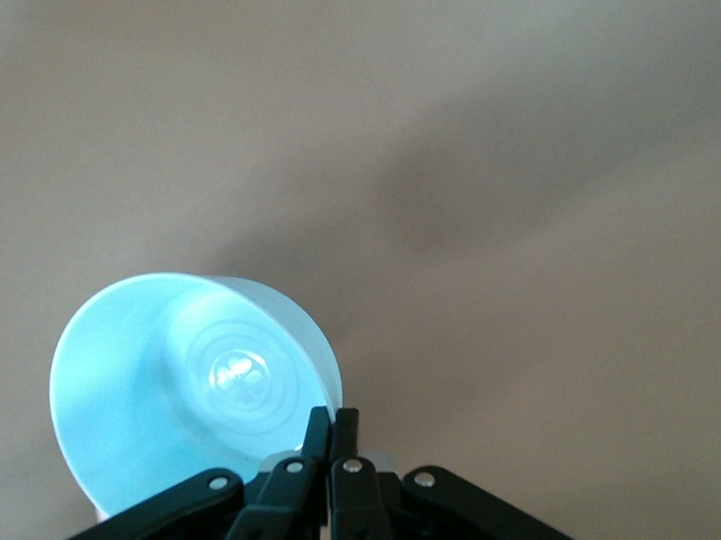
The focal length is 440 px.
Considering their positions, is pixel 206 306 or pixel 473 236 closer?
pixel 206 306

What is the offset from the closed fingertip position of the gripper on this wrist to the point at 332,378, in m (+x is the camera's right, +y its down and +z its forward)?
(-0.001, -0.018, 0.007)

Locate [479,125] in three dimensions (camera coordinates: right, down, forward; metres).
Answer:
(0.079, -0.100, 0.298)

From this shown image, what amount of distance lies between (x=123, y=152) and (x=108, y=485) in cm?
23.7

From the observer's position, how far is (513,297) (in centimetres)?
33.2

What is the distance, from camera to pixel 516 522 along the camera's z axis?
0.303 ft

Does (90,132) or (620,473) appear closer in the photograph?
(90,132)

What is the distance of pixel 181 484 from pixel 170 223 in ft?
0.843

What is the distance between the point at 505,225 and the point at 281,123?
0.176 metres

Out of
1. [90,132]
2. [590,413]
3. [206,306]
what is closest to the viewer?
[206,306]

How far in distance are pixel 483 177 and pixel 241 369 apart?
8.14 inches

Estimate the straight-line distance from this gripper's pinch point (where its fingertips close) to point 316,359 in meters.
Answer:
0.029

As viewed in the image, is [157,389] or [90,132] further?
[90,132]

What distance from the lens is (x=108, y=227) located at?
333 mm

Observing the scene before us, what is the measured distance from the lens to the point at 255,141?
30.8 cm

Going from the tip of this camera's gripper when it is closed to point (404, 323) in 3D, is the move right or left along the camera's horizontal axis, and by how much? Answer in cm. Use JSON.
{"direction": "right", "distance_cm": 4.3}

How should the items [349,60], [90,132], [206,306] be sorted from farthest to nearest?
[90,132], [349,60], [206,306]

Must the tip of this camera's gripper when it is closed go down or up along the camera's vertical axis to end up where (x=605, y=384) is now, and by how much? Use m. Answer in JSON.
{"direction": "down", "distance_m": 0.031}

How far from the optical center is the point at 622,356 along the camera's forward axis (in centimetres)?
33.9

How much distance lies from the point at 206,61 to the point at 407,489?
0.987 feet

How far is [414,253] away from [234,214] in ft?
0.445

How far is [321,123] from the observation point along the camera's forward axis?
0.302m

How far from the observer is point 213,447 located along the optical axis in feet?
0.696

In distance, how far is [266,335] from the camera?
210 millimetres

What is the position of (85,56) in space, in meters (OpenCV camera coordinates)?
(-0.196, -0.152, 0.304)

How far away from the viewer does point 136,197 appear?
0.324 m

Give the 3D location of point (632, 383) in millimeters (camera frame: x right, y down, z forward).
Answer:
(215, 89, 345)
